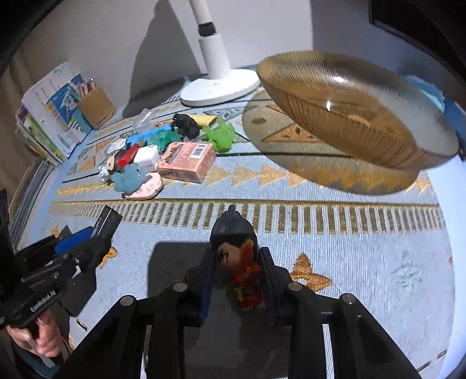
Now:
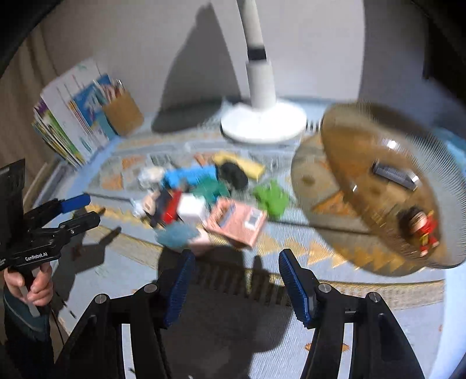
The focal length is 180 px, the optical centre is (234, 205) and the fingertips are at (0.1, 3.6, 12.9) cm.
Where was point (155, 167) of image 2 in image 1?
[121, 139]
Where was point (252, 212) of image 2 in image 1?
[199, 147]
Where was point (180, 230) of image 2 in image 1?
[132, 175]
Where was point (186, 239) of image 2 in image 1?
[140, 183]
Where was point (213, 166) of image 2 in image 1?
[169, 125]
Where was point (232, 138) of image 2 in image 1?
[190, 105]
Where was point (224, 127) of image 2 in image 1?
[183, 97]
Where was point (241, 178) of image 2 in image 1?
[191, 125]
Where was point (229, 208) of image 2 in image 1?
[178, 148]
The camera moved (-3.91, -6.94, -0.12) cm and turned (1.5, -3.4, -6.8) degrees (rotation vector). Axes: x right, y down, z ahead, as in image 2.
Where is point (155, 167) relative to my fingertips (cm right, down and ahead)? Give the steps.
Same point in image 1: (121, 139)
Lens distortion: too large to triangulate
Depth ≈ 27.1 cm
Right of the camera ≈ -13.0 cm
Down from the camera ≈ -6.1 cm
From the fingertips = (right, down, depth) - fingertips = (-13.0, -6.1, 27.1) - (0.1, 3.6, 12.9) = (-13.1, -9.7, 14.2) cm
Would the fingertips close on that exact spot? no
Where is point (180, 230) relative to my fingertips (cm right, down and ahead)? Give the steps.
Same point in image 1: (132, 175)
Lens distortion: too large to triangulate
Depth ≈ 18.0 cm
Right of the camera ≈ -5.7 cm
Down from the camera ≈ 2.7 cm
From the fingertips = (right, down, depth) - fingertips = (-5.7, 2.7, 18.0) - (0.1, 3.6, 12.9) = (-5.8, -0.9, 5.1) cm
Would the fingertips close on that exact spot? no
